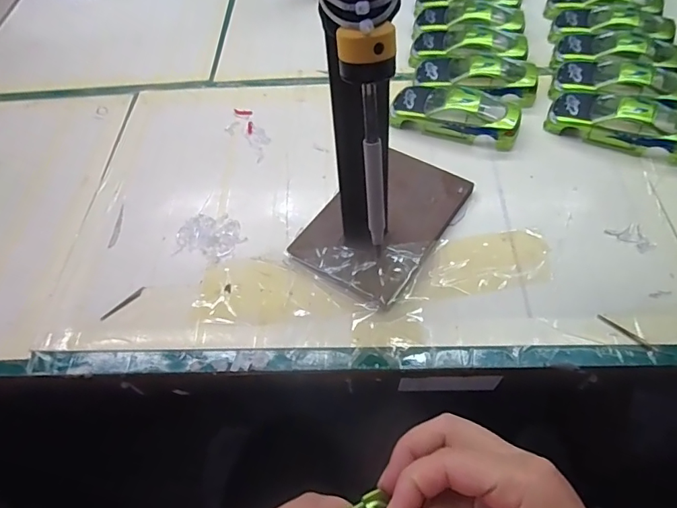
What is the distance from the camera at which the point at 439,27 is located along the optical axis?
0.546m

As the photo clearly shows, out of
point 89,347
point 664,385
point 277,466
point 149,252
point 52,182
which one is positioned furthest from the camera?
point 664,385

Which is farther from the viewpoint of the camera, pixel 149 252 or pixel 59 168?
pixel 59 168

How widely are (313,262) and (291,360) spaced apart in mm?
82

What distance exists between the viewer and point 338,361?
14.00 inches

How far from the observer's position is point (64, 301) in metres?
0.399

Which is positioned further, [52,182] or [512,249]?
[52,182]

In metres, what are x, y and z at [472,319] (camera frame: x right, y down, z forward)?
(0.104, 0.050, 0.366)

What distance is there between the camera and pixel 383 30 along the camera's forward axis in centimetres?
21.2

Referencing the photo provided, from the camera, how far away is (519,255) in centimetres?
39.4

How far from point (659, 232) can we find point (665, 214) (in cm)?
2.5

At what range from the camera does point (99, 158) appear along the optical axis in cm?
49.7

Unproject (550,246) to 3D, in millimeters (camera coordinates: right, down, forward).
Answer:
(178, -7, 396)

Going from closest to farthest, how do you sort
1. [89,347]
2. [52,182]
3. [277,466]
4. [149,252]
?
[89,347] < [149,252] < [52,182] < [277,466]

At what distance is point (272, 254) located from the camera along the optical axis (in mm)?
411

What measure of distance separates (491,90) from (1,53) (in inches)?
24.45

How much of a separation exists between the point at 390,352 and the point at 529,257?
0.472 ft

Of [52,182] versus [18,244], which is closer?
[18,244]

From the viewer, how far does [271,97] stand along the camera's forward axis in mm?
529

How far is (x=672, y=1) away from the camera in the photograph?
1.880 ft

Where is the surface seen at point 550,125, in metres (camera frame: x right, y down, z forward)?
(0.212, -0.128, 0.465)

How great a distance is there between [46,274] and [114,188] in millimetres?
104

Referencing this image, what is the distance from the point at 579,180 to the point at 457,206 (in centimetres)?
12.1
